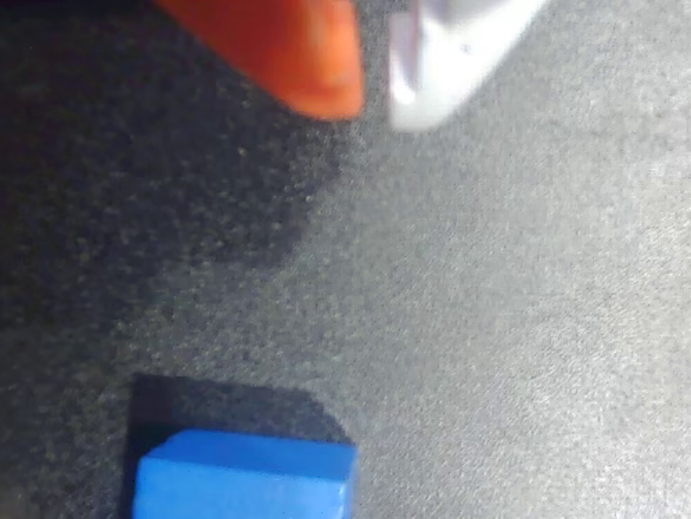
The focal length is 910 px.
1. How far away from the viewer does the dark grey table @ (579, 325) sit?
Measured from the camera, the dark grey table @ (579, 325) is 0.154 meters away.
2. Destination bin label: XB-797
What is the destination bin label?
The destination bin label is XB-797.
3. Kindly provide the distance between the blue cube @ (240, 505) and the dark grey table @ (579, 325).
The vector from the blue cube @ (240, 505) to the dark grey table @ (579, 325) has a length of 0.065 meters.
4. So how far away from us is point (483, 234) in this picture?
Point (483, 234) appears at a camera distance of 0.156 meters.
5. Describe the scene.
A close-up view looks down on a grey, slightly textured surface, with a blue block partly in view at the bottom. An orange gripper tip and a white one reach in from the top. The left side is in shadow, while the right side is brightly lit.
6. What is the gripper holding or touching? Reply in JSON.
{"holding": null, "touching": null}
